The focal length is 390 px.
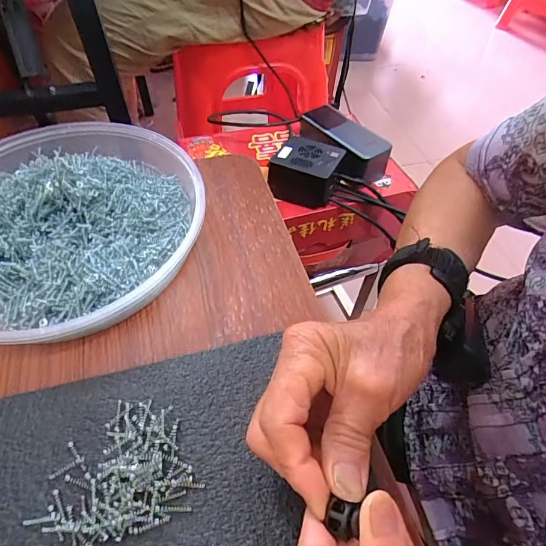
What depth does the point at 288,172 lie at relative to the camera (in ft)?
1.531

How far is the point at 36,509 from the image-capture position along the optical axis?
0.724 ft

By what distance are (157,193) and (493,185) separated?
282mm

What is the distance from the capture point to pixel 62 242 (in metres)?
0.318

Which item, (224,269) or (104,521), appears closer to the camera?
(104,521)

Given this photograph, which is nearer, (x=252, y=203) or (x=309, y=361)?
(x=309, y=361)

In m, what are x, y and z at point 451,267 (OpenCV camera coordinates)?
(0.119, -0.004, 0.259)

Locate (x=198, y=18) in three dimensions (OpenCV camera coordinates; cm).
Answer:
(-12.6, -42.8, 65.7)

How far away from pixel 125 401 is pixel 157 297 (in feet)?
0.288

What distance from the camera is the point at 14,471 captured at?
0.233 m

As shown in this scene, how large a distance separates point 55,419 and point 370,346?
0.670 ft

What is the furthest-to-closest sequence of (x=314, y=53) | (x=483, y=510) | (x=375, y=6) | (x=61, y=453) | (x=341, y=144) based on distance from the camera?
1. (x=375, y=6)
2. (x=314, y=53)
3. (x=341, y=144)
4. (x=483, y=510)
5. (x=61, y=453)

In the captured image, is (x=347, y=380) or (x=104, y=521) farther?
(x=104, y=521)

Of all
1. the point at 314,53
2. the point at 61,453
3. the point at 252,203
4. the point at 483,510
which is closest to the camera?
the point at 61,453

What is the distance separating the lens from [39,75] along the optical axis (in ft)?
1.664

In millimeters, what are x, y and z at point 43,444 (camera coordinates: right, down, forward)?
(-142, 106, 241)

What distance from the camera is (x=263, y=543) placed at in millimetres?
214

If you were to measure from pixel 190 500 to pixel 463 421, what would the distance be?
213 mm

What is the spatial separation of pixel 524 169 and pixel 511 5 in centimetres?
193.9

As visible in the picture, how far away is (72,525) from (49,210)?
0.777ft

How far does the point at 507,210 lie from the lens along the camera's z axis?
0.294m

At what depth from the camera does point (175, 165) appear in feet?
1.224

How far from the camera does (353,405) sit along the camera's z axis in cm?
18.9
